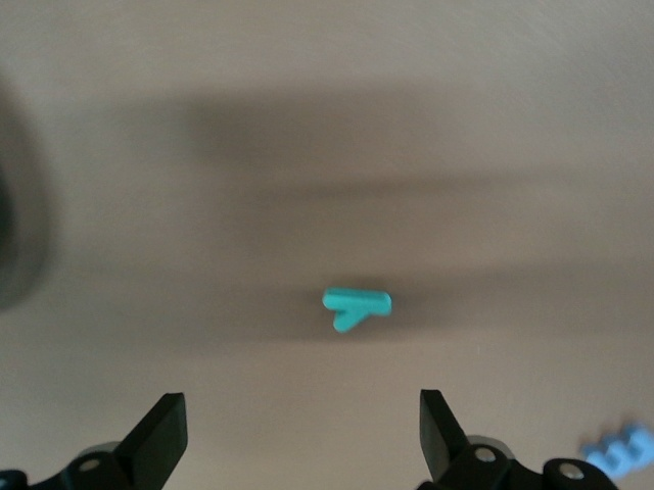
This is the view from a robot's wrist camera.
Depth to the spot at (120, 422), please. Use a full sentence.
The z-distance from the camera to the spot at (120, 422) is 0.281 meters.
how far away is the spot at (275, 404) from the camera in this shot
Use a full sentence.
The spot at (275, 404) appears at a camera distance of 0.255 meters.
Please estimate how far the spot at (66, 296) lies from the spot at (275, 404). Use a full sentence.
A straight line from the spot at (66, 296) to the spot at (275, 404) would be 0.144 meters long.
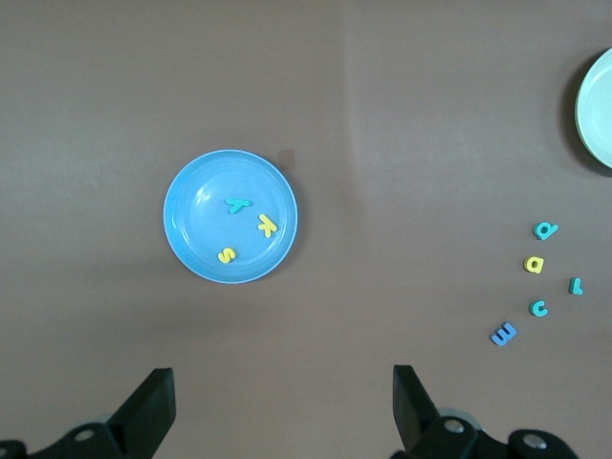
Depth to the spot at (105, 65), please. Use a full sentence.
The z-distance from the camera to the spot at (105, 65) is 0.548 meters.
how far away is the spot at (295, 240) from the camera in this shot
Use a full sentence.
The spot at (295, 240) appears at a camera distance of 0.576 meters.
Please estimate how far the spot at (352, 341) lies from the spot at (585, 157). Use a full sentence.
A straight line from the spot at (352, 341) to the spot at (585, 157) would be 0.464 meters long.
